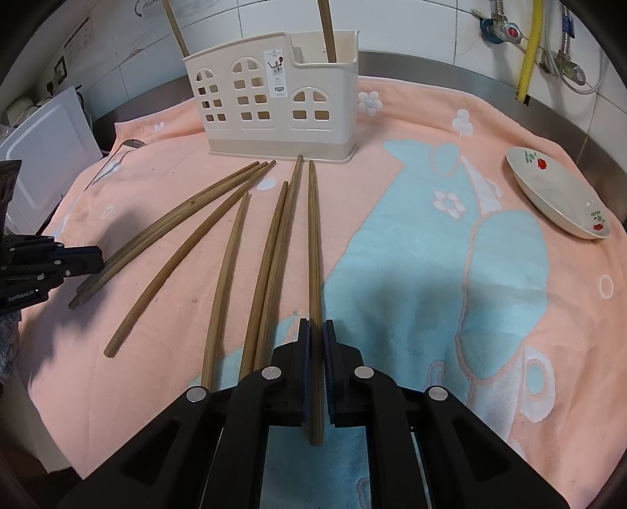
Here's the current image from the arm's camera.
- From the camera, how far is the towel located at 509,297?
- approximately 0.126m
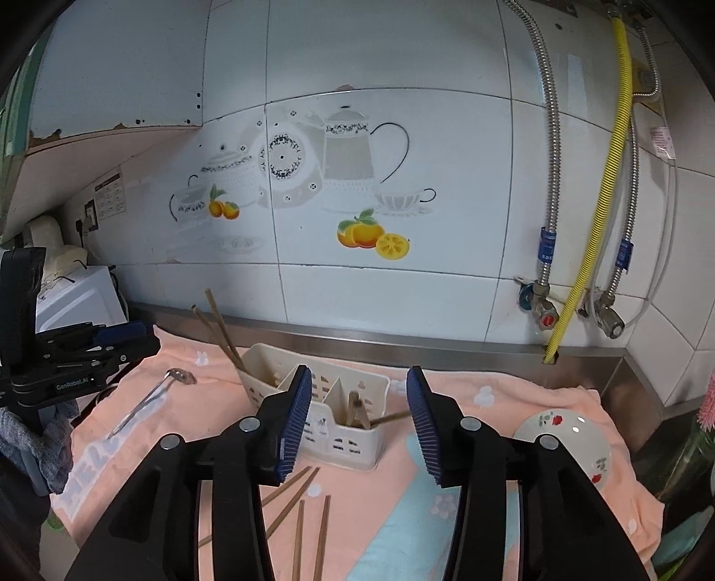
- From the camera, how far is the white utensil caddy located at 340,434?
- approximately 0.297m
